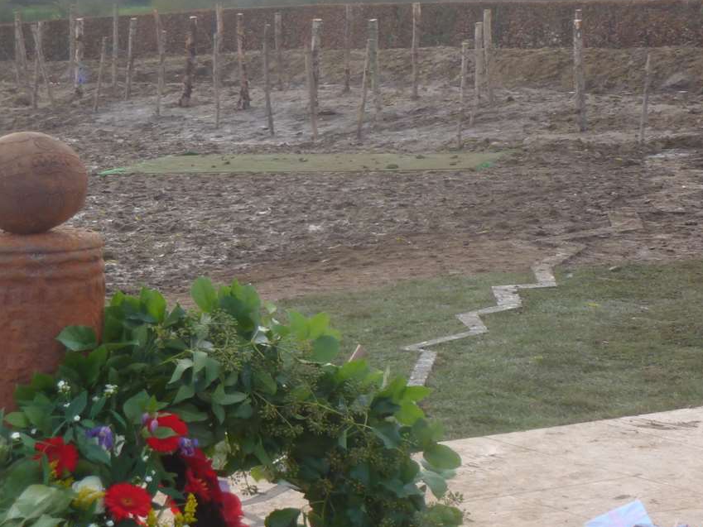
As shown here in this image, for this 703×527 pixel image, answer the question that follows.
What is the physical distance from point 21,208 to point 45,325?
0.83 feet

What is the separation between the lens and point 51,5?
76504 millimetres

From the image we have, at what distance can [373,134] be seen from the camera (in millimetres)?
24068

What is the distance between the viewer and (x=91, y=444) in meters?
2.92

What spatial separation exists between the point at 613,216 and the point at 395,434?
1199 cm

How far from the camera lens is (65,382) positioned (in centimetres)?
302

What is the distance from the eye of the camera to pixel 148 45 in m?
45.9

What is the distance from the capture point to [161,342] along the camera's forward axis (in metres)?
3.17

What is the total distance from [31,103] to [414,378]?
25.7 metres

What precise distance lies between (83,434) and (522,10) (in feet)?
109

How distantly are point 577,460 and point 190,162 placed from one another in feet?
51.9

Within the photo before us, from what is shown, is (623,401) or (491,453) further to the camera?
(623,401)

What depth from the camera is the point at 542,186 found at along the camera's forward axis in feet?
56.2

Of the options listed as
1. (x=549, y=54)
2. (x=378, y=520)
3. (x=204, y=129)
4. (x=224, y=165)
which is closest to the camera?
(x=378, y=520)

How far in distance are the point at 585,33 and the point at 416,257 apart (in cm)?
2208

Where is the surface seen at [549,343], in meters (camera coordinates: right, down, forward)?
(1.18, 0.48, 9.02)

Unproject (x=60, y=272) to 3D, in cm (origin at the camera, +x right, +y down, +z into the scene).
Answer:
(-61, 2, 306)

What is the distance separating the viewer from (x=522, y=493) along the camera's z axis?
17.1 ft

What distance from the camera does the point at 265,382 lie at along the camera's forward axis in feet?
10.3

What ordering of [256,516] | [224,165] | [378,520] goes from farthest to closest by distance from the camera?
[224,165] > [256,516] > [378,520]

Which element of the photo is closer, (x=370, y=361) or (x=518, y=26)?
(x=370, y=361)

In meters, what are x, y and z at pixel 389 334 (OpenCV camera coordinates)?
(0.23, 0.44, 9.28)
